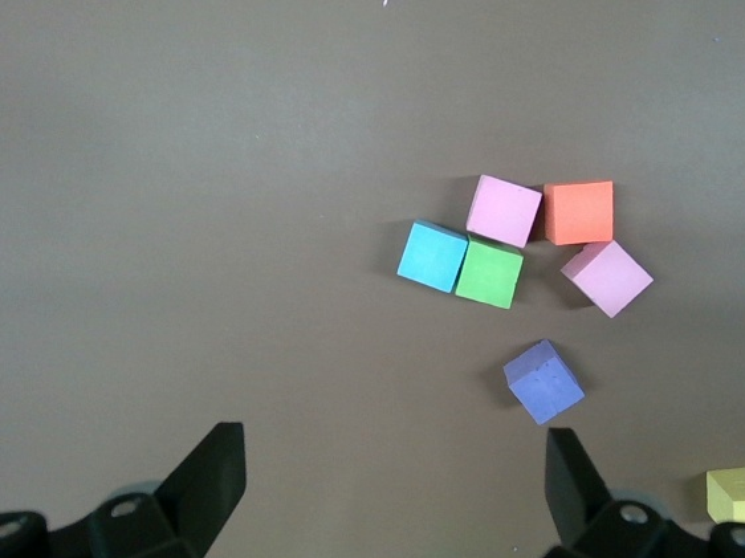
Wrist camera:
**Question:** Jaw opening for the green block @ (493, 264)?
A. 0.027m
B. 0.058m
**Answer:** B

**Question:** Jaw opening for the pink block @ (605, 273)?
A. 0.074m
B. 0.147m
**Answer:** A

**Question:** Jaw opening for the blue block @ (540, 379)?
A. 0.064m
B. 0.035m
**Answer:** A

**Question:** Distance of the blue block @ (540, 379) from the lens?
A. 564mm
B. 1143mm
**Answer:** A

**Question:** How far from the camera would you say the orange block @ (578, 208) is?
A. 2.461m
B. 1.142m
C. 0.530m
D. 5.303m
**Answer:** C

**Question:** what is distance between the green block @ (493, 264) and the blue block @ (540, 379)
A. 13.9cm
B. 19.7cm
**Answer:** A

